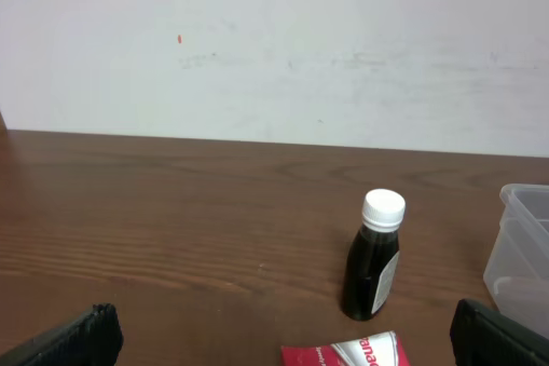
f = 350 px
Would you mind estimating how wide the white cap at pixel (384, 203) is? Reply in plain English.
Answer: Close to 0.028 m.
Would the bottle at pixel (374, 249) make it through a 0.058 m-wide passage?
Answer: Yep.
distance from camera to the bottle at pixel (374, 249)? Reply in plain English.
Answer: Roughly 0.267 m.
